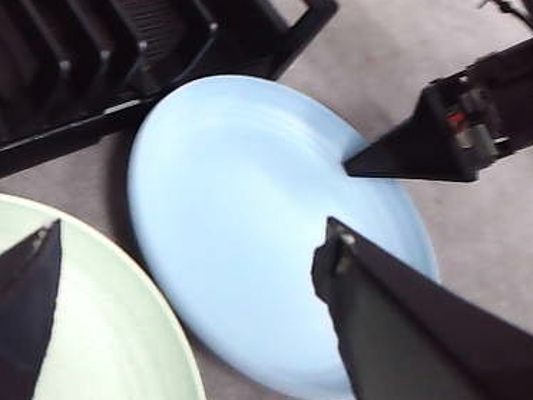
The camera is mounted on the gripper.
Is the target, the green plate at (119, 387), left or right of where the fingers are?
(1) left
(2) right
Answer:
(1)
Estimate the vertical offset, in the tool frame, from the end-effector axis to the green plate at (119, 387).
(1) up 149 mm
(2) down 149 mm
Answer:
(2)
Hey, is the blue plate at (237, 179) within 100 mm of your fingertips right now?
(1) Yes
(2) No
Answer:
(2)
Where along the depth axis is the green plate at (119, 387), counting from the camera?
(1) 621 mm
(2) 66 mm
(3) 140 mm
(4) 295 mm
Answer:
(4)
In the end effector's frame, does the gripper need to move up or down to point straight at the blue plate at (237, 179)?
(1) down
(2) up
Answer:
(1)
